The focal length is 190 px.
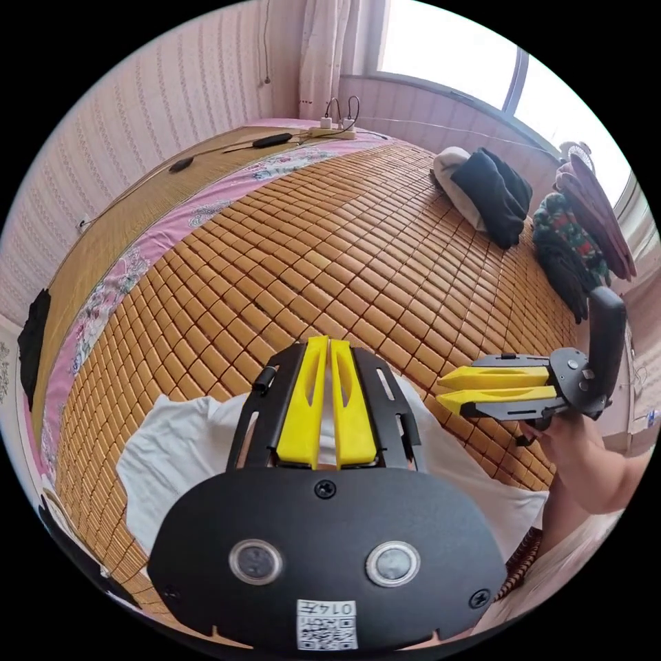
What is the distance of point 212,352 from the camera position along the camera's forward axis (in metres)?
0.20

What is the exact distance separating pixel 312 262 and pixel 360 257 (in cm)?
6.6

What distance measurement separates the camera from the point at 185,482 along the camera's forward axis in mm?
139

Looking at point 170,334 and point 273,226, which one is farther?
point 273,226

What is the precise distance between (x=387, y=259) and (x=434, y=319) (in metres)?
0.11

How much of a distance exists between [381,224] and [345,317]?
0.19 meters

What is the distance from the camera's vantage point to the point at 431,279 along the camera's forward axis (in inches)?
9.79

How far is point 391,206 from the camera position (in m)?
0.31

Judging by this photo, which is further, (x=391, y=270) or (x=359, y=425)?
(x=391, y=270)

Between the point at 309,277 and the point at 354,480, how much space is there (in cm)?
22.6

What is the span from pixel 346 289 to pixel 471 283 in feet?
0.68

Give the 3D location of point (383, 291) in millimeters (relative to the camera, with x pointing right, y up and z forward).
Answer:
(66, 58, 236)

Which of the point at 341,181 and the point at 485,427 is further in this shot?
the point at 341,181

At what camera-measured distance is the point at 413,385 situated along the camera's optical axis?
19.7 centimetres

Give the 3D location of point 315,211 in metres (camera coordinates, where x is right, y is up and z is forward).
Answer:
(-0.028, 0.215, 0.290)

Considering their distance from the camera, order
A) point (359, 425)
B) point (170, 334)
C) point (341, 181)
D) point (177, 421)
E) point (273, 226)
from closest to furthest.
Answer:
point (359, 425), point (177, 421), point (170, 334), point (273, 226), point (341, 181)

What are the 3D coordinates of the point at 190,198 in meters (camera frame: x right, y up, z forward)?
(-0.350, 0.343, 0.326)

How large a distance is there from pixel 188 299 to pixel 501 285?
498mm

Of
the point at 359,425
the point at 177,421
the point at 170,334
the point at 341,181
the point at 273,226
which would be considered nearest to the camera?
the point at 359,425

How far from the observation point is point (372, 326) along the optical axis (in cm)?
21.8

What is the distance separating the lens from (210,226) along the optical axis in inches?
10.99

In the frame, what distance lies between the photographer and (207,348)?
198 millimetres

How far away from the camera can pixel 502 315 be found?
234mm
